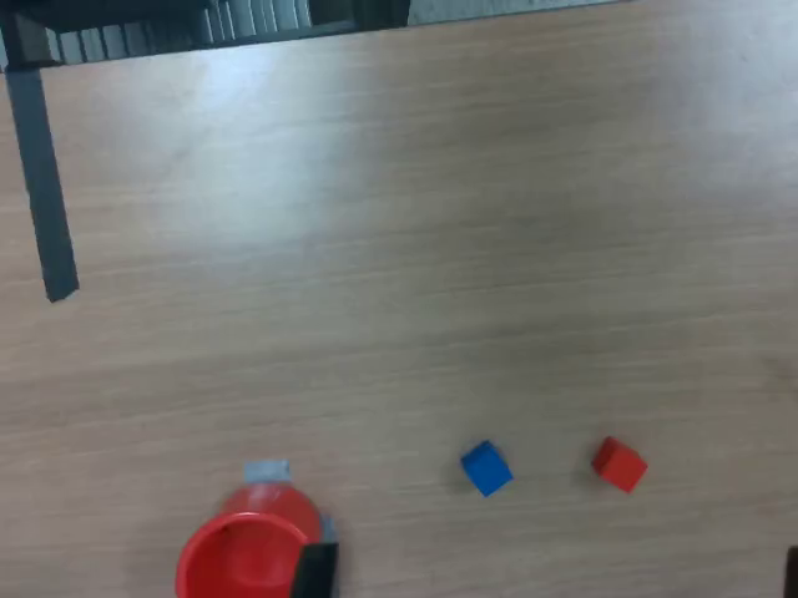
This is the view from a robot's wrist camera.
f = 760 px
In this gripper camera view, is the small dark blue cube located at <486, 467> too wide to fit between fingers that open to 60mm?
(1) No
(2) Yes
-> 1
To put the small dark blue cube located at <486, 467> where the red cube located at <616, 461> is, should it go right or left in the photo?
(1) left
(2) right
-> 2
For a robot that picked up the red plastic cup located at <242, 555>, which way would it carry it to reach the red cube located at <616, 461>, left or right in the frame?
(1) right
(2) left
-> 1
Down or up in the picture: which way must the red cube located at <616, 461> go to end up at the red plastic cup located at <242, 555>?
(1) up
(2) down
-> 2
